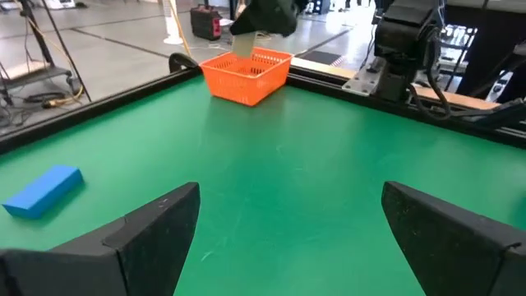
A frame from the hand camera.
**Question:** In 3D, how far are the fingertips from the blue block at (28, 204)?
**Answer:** 265 mm

